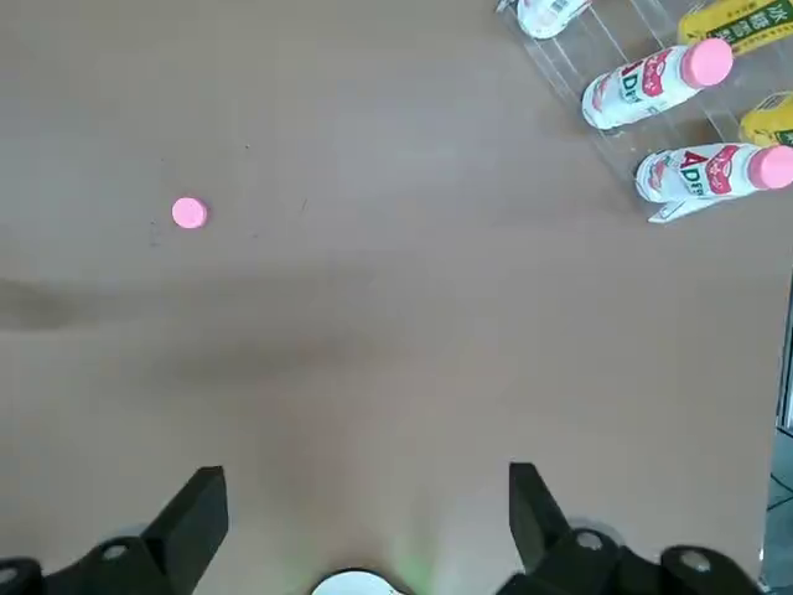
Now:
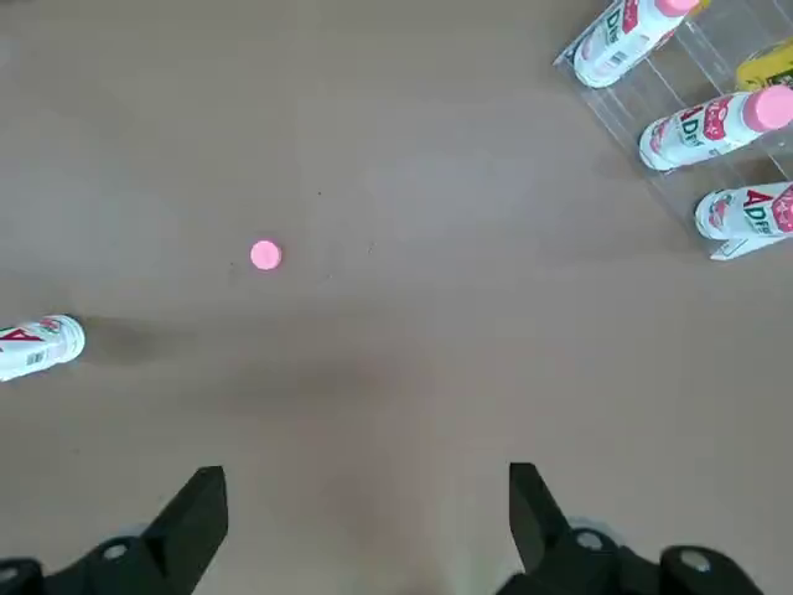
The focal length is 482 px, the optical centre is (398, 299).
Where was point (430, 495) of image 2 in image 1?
[370, 459]
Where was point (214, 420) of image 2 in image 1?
[142, 389]
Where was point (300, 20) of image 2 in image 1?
out of view
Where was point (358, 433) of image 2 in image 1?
[295, 399]
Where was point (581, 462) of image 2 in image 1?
[519, 423]
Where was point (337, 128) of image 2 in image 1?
[264, 75]
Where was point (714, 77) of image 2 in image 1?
[656, 29]
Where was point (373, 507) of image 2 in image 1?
[312, 472]
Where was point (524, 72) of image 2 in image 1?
[465, 19]
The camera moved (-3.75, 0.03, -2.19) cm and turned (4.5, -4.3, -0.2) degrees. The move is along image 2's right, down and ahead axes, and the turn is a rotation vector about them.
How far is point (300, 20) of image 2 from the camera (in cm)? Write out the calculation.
Same point in image 1: out of view, so can't triangulate
Depth: about 61.5 cm
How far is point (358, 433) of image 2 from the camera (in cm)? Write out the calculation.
Same point in image 1: (295, 399)
Lens distortion: small
With the camera's turn undone = (295, 399) rotated by (-4.5, 4.3, 0.2) degrees = (330, 437)
Parallax in x = 330 - 358 = -28 px
Pixels from centre = 330 - 398 = -68 px
Depth = (focal length * move right - pixels from centre * move ahead) / parallax = (482 * (-3.75) - (-68) * (-2.19)) / (-28) = (-1807.5 - 148.92) / (-28) = -1956.42 / (-28) = 69.9 cm
